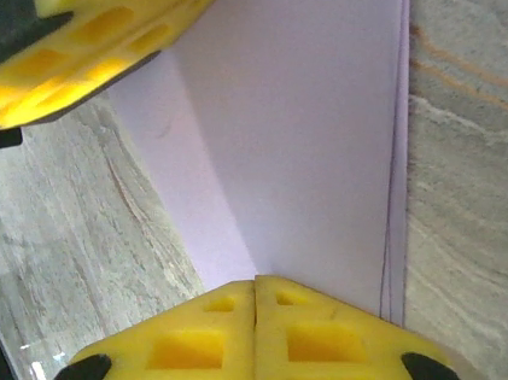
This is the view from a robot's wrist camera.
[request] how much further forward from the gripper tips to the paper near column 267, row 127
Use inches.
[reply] 0.5 in
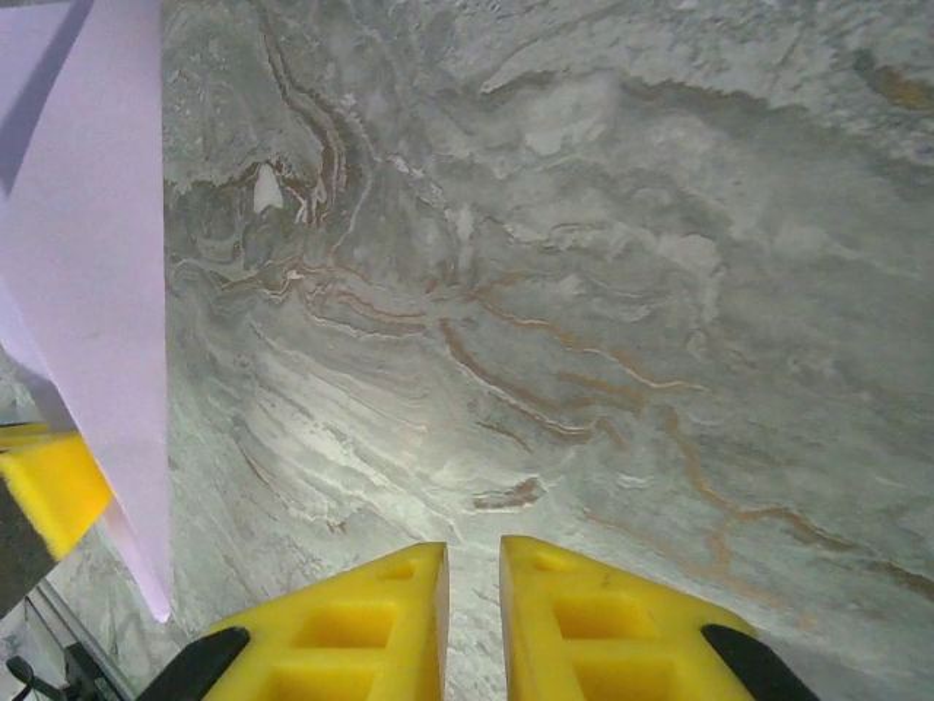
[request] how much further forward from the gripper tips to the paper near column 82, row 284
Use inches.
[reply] 3.4 in
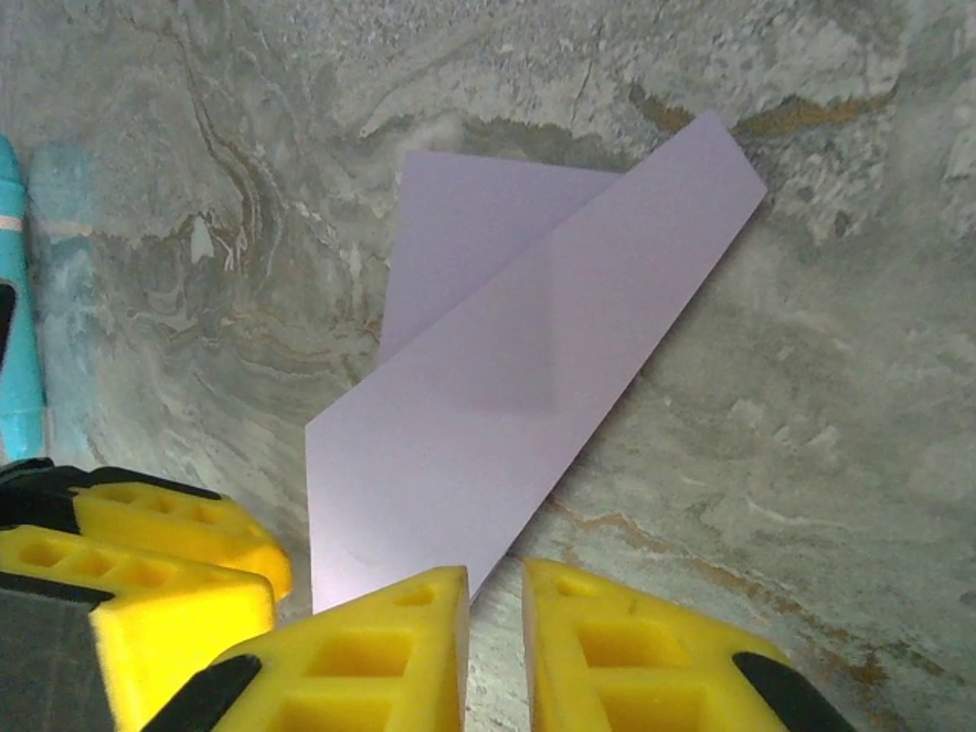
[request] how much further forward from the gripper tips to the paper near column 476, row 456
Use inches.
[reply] 1.5 in
